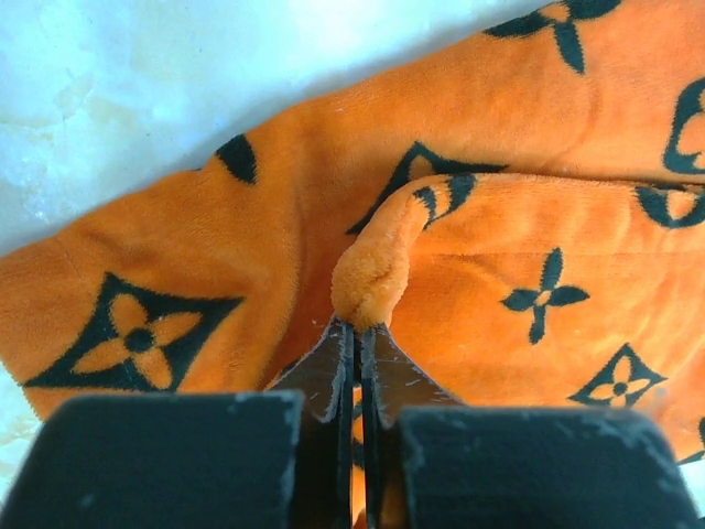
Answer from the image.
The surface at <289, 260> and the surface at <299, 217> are 0.7 inches apart.
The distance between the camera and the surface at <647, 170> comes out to 8.1 inches.
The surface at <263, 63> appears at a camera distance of 6.6 inches.
